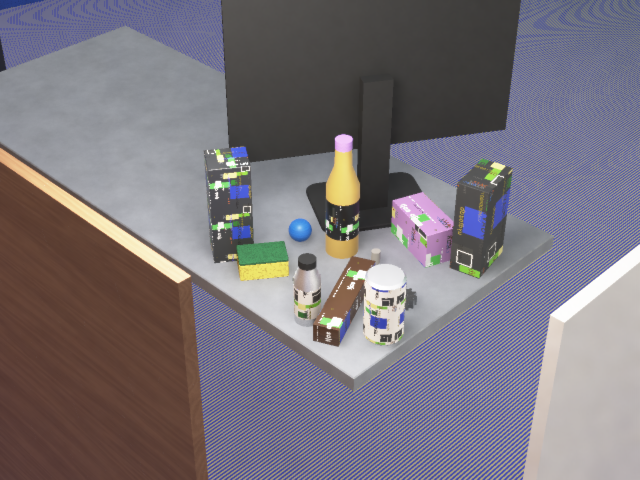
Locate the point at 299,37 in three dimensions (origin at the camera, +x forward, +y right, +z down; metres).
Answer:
(1.818, -0.035, -0.345)

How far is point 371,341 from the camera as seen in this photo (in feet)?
5.671

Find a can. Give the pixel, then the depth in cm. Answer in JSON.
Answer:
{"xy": [384, 304], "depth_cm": 167.5}

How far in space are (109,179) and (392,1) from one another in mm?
689

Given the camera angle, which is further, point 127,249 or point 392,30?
point 392,30

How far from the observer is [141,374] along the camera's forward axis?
4.713 feet

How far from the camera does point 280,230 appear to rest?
1991 mm

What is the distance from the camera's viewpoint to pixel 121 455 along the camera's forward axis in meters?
1.612

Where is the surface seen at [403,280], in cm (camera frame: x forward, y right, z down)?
(167.2, 13.1, 6.3)

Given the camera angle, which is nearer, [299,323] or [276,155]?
[299,323]

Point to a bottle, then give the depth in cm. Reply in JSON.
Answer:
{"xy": [307, 290], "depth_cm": 172.2}

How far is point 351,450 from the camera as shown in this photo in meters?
2.754

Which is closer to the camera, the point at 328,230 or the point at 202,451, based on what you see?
the point at 202,451

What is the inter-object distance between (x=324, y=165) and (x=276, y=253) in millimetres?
367

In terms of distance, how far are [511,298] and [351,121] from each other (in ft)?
4.846

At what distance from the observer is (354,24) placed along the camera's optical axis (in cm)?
183.0

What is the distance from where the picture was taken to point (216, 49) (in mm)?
4659

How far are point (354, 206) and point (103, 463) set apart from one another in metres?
0.602

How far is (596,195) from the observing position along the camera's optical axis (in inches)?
146.79
